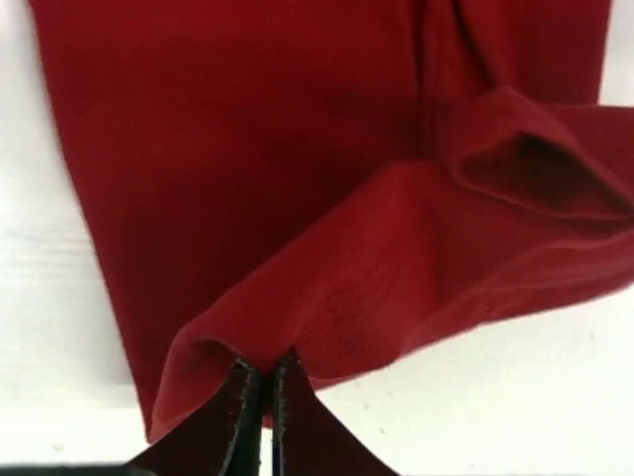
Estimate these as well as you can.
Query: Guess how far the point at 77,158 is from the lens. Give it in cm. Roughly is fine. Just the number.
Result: 21
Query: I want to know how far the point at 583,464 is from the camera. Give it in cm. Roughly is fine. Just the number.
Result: 39
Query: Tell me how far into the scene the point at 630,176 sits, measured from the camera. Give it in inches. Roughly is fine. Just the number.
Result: 7
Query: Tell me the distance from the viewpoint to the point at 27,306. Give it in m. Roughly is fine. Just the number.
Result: 0.23
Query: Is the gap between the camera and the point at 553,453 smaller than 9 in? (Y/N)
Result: N
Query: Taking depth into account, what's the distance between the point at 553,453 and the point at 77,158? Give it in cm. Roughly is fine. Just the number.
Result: 32
